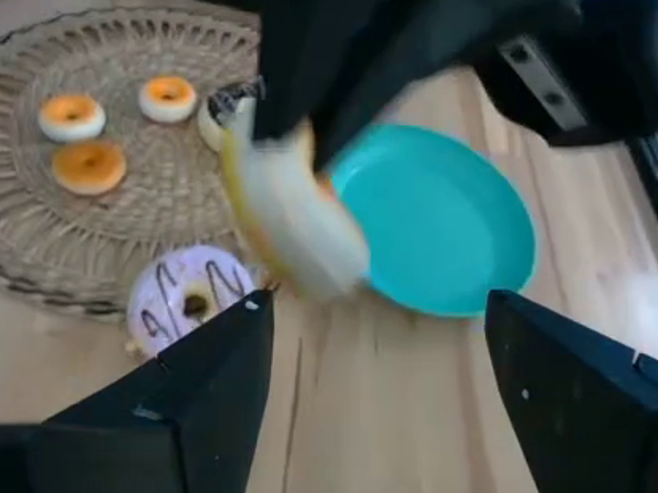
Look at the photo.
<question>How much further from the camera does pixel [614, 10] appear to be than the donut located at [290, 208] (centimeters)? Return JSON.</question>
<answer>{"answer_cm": 3.0}</answer>
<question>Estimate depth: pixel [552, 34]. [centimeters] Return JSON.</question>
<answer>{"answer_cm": 13.8}</answer>
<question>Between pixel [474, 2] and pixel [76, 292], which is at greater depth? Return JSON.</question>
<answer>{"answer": "pixel [76, 292]"}</answer>
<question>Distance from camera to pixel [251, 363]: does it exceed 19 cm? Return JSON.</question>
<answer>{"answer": false}</answer>
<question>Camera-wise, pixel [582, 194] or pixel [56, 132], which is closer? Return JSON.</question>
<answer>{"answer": "pixel [56, 132]"}</answer>
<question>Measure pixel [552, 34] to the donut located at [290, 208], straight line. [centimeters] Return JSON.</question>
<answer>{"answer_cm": 9.5}</answer>
